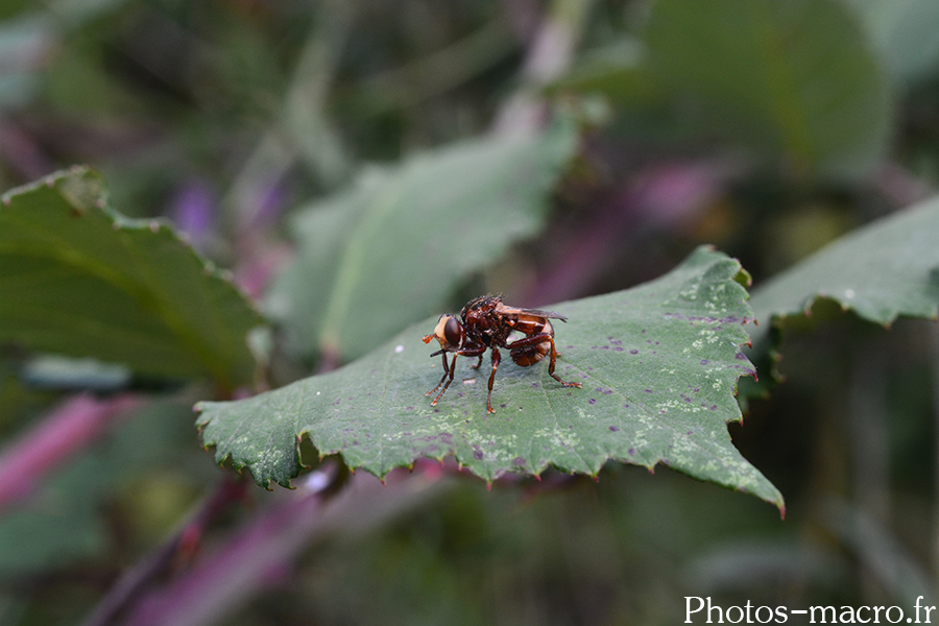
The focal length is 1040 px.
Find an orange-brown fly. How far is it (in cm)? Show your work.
Location: (496, 335)
Edges: (425, 341), (567, 320)
Size in pixels = sqrt((567 - 425)^2 + (341 - 320)^2) = 144 px
Physical size ≈ 1.1 cm
Distance from the camera = focal length * physical size / size in pixels = 1040 * 1.1 / 144 = 7.9 cm
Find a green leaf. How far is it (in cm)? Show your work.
Location: (534, 419)
Edges: (205, 440), (747, 365)
Size in pixels = sqrt((747 - 205)^2 + (440 - 365)^2) = 547 px
Physical size ≈ 3.6 cm
Distance from the camera = focal length * physical size / size in pixels = 1040 * 3.6 / 547 = 6.8 cm
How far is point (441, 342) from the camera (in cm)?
7.8
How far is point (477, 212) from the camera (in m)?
0.106
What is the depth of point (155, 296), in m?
0.084
